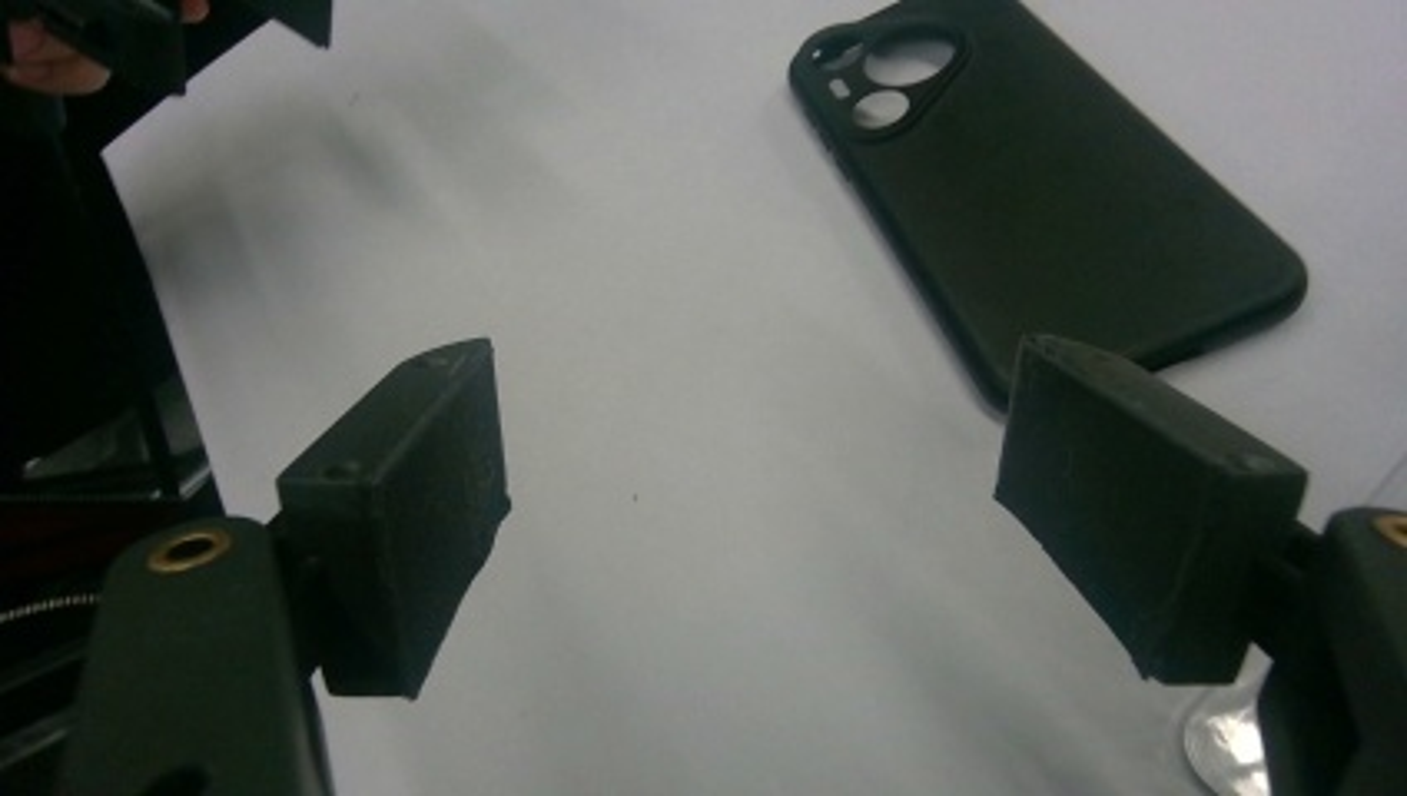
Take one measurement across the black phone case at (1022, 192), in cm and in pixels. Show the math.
Physical size ~ 7.6 cm
Endpoints: (906, 266), (1142, 117)
Apparent size = sqrt((1142 - 906)**2 + (266 - 117)**2) = 279 px
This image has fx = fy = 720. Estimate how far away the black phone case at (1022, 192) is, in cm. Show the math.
Distance from the camera = focal length * physical size / apparent size = 720 * 7.6 / 279 = 19.6 cm
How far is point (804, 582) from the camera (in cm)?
17.4
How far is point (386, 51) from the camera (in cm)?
38.4
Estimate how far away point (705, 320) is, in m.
0.22
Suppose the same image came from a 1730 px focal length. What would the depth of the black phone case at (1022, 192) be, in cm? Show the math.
Distance from the camera = focal length * physical size / apparent size = 1730 * 7.6 / 279 = 47.1 cm
